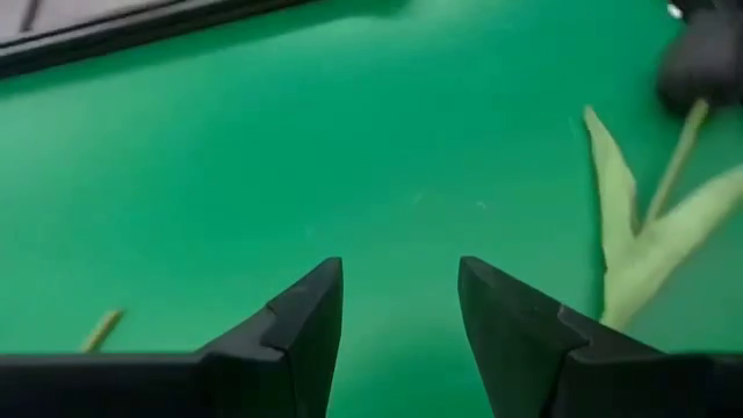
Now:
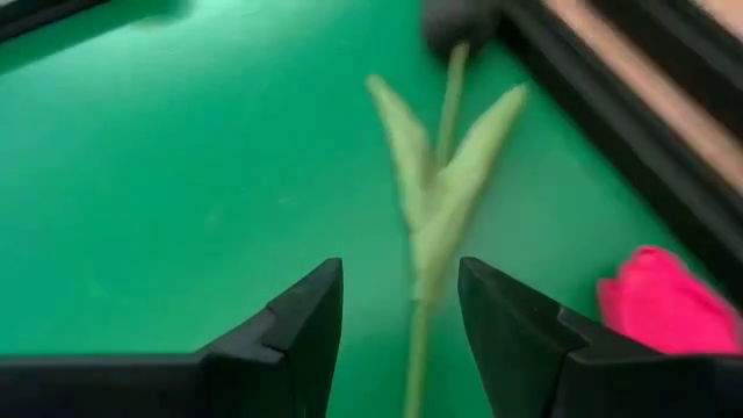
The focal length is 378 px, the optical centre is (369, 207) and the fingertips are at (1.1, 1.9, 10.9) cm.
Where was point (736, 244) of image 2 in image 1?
out of view
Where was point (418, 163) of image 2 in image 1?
[630, 208]
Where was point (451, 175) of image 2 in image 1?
[662, 230]
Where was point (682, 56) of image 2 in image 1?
out of view
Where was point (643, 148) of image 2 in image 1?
out of view
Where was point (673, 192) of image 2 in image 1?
out of view
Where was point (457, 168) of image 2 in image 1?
[671, 225]
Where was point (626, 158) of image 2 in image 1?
out of view
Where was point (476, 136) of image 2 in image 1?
[696, 202]
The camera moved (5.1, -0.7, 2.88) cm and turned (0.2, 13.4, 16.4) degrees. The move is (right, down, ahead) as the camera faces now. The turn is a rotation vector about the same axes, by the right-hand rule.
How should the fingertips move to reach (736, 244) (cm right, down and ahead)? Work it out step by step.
Match in image 1: out of view, so can't triangulate
Depth by eye ≈ 13.0 cm
Right of the camera ≈ 12.8 cm
Down from the camera ≈ 1.3 cm
Offset = (right, down, depth) − fingertips = (12.8, 1.3, 13.0) − (1.1, 1.9, 10.9) = (11.7, -0.6, 2.1) cm
Would the fingertips close on that exact spot? no
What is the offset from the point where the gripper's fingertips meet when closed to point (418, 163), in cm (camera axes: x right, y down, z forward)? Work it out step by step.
Match in image 1: (630, 208)
Lens distortion: small
Without the rotation = (630, 208) rotated by (-0.2, -13.4, -16.4) degrees = (508, 156)
Shift in x = 508 − 418 = 90 px
Pixels from centre = 508 − 369 = 139 px
Depth = (focal length × move right − pixels from centre × move ahead) / shift = (378 × 5.1 − 139 × 2.88) / 90 = (1927.8 − 400.32) / 90 = 1527.48 / 90 = 17.0 cm
Right of the camera = (x − centre x) × depth / focal length = (418 − 369) × 17.0 / 378 = 2.2 cm
Down from the camera = (y − centre y) × depth / focal length = (163 − 207) × 17.0 / 378 = -2.0 cm
Offset = (right, down, depth) − fingertips = (2.2, -2.0, 17.0) − (1.1, 1.9, 10.9) = (1.1, -3.9, 6.1) cm
Would the fingertips close on that exact spot? no
